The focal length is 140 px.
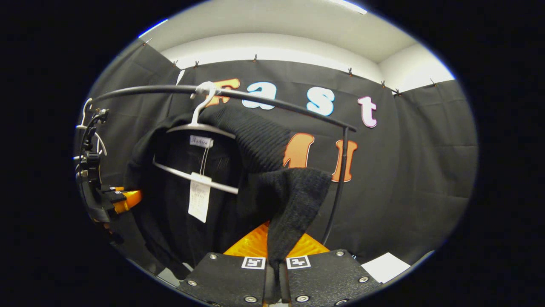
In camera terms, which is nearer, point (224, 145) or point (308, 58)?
point (224, 145)

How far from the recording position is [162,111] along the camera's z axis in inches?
33.55

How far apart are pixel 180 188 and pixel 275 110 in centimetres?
80.7

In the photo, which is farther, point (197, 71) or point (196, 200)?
point (197, 71)

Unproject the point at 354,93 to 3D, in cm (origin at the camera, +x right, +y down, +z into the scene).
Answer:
(65.9, -58.8, 85.1)

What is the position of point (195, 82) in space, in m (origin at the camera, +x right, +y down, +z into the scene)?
(-0.724, -0.784, 0.932)

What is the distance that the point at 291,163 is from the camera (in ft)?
2.83

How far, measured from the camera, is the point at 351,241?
834 mm

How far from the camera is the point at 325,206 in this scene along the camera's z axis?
2.797 feet

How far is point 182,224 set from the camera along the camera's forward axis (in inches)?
9.15

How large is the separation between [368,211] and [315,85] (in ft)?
3.94

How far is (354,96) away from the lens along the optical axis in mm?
848

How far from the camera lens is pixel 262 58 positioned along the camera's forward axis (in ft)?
3.16

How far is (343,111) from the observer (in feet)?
2.78

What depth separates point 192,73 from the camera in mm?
941

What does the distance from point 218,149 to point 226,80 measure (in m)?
1.03

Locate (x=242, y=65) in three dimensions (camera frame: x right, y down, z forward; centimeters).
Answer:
(-27.0, -90.2, 91.7)

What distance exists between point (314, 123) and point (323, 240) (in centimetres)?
76.9

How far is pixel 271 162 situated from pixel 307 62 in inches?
51.31

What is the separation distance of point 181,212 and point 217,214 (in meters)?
0.11
